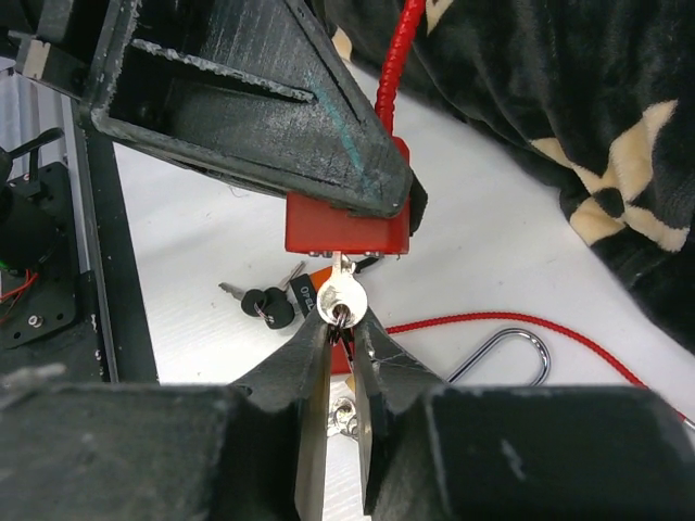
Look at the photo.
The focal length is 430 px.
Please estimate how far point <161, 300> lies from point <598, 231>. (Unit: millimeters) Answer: 362 millimeters.
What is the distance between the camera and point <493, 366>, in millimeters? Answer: 305 millimeters.
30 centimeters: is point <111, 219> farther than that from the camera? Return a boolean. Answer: True
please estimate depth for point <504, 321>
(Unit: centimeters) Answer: 31.7 centimeters.
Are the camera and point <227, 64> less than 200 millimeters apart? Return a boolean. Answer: True
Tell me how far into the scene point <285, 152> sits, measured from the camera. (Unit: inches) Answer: 4.2 inches.
